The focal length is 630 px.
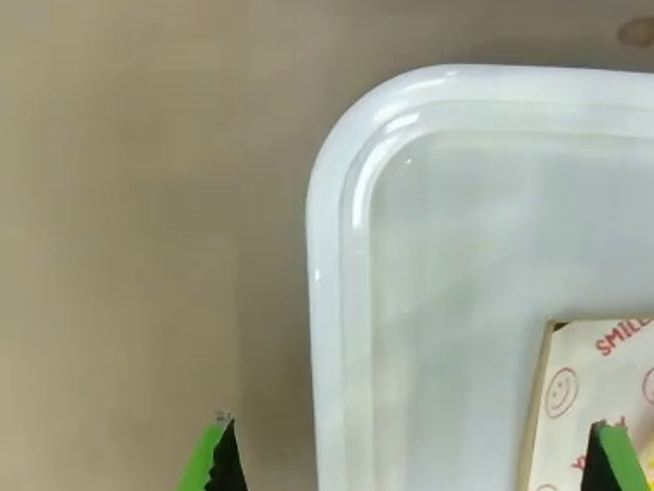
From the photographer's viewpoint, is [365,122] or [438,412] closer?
[365,122]

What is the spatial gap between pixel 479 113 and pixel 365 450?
11.5cm

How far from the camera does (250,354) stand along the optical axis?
227 mm

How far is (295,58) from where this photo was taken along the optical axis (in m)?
0.201

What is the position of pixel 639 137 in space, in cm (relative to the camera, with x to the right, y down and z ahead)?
(10.0, -3.6, 18.4)

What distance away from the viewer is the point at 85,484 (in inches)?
10.14

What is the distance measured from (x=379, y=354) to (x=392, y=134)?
7.4 cm

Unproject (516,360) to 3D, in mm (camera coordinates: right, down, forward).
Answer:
(64, 39, 207)

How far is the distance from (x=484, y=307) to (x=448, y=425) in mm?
46

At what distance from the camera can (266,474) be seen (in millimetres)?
239

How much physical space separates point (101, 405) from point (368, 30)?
17.9 cm

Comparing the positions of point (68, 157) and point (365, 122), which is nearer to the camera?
point (365, 122)

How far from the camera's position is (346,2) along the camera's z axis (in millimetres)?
194

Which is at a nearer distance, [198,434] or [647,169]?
[647,169]

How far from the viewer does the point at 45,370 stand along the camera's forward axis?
24.6cm

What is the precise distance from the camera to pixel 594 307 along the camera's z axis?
0.198 meters

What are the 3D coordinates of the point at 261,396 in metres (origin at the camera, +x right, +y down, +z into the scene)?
(-0.025, 0.056, 0.231)

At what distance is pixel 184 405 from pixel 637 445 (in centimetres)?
17.4

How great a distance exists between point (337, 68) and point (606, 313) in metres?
0.122

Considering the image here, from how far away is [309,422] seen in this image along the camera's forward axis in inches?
9.06

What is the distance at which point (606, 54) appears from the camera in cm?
18.4
